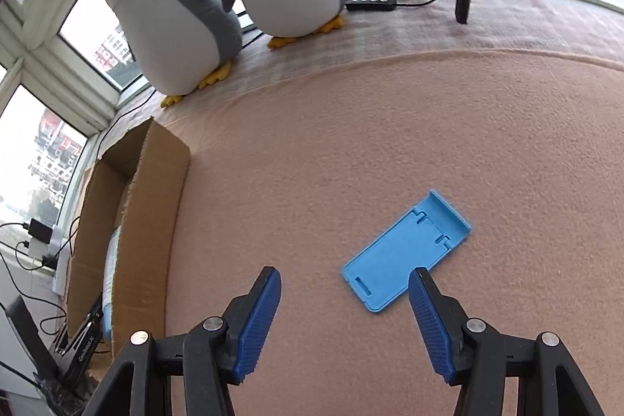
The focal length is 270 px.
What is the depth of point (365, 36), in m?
0.257
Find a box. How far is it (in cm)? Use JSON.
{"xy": [126, 232], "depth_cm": 16.5}
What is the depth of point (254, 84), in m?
0.280
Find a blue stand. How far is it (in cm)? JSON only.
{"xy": [405, 251], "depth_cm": 15.4}
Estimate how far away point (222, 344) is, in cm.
6.8
